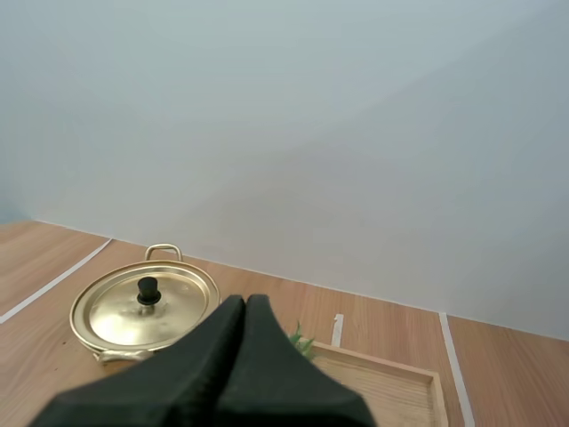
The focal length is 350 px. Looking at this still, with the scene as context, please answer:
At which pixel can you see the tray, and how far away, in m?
(392, 382), 0.427 m

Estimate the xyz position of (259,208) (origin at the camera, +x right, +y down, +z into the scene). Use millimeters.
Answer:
(-45, -13, 565)

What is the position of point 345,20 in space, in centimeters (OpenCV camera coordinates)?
(7.1, -23.8, 41.8)

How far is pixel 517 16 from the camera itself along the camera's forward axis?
378mm

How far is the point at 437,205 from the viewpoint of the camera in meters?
0.491

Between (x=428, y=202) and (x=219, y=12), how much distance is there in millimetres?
383

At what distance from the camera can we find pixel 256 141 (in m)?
0.514

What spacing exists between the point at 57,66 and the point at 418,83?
0.539 metres

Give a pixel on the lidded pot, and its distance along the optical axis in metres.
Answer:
(144,304), 0.413 metres

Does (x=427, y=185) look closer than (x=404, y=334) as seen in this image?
Yes

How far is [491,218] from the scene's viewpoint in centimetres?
48.1

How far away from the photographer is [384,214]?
517 millimetres

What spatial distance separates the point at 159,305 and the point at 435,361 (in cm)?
37.6

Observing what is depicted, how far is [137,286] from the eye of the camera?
445 mm

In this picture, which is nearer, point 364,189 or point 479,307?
point 364,189

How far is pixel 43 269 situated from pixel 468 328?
699mm

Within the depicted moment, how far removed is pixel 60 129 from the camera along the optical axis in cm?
59.0

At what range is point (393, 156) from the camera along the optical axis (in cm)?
47.6
